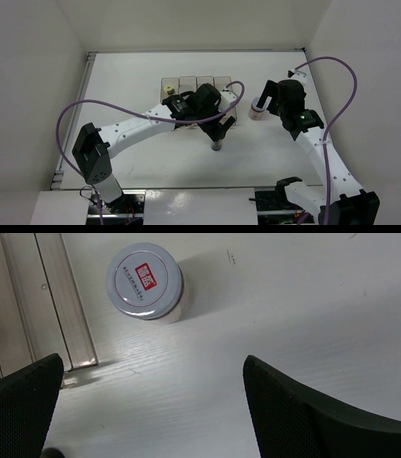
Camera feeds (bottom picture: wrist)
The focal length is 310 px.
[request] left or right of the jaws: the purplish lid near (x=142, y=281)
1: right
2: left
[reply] 2: left
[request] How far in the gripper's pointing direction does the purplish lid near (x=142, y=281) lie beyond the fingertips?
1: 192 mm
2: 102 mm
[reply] 2: 102 mm
